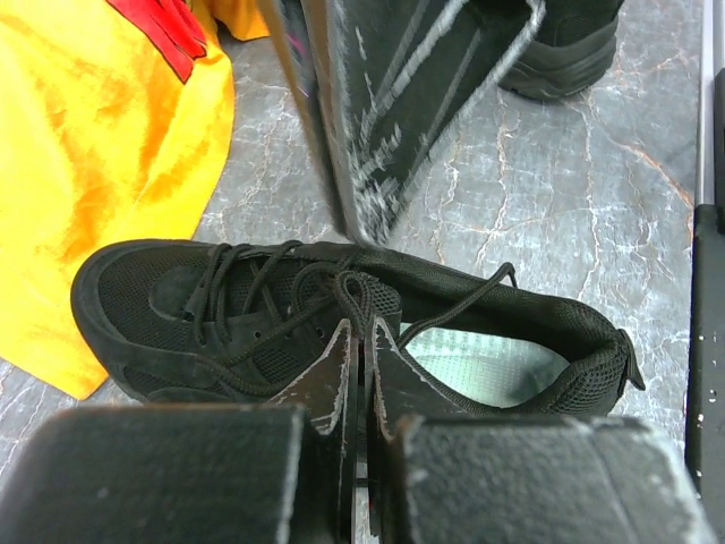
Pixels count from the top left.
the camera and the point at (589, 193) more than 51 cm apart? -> No.
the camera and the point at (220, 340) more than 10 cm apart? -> Yes.
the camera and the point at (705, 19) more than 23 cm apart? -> Yes.
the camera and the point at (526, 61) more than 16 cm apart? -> Yes.
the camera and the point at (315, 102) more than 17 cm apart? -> No.
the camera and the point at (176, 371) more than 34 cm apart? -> No.
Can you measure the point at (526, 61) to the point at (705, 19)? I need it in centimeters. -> Around 25.5 cm.
